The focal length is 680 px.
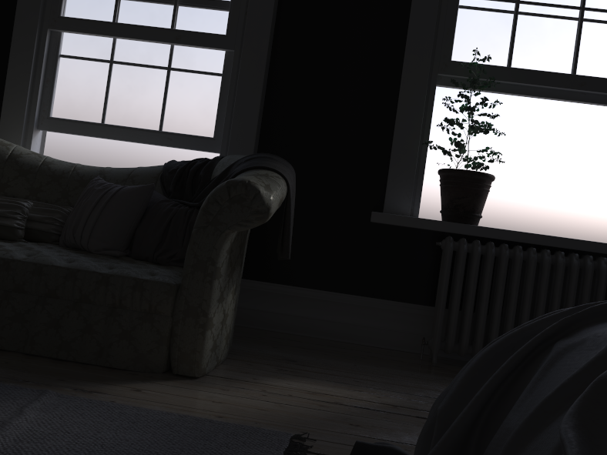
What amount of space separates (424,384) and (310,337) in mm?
1183

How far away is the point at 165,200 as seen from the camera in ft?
12.8

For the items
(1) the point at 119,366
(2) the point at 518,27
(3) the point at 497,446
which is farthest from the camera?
(2) the point at 518,27

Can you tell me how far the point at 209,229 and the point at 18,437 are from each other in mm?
1283

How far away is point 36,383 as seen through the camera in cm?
275

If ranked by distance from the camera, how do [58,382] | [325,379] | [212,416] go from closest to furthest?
1. [212,416]
2. [58,382]
3. [325,379]

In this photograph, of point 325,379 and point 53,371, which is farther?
point 325,379

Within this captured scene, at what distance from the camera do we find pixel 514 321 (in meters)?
4.47

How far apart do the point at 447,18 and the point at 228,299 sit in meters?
2.51

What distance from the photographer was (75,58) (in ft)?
16.2

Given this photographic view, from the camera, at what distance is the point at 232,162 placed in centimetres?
393

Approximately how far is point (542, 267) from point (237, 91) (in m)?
2.33

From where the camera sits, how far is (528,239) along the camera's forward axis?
14.2 ft

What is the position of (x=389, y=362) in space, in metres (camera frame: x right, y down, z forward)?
(0.53, 0.83, 4.21)

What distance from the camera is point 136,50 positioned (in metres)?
4.89

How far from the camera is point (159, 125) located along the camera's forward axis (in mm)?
4857

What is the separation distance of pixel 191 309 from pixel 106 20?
267 centimetres

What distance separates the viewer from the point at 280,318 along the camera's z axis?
4761 millimetres

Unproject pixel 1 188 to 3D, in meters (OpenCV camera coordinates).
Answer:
(-1.86, -0.24, 4.24)

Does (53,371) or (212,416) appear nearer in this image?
(212,416)

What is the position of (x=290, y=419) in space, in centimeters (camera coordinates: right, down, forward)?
(-5, 76, 273)

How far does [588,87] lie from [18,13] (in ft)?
13.1
